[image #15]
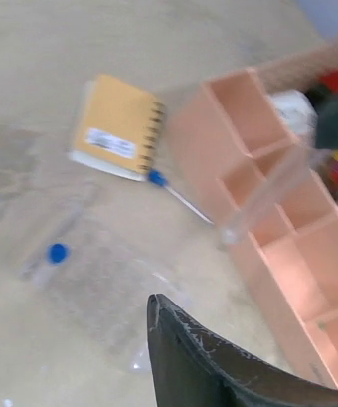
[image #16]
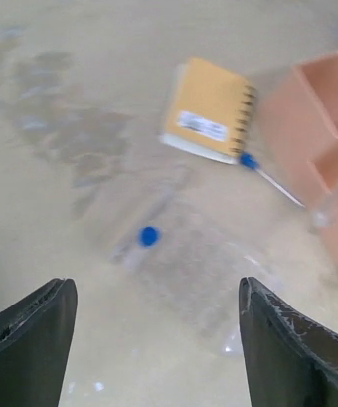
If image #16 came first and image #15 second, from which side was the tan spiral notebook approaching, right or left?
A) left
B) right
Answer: B
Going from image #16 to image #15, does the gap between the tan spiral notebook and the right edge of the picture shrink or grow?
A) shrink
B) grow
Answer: B
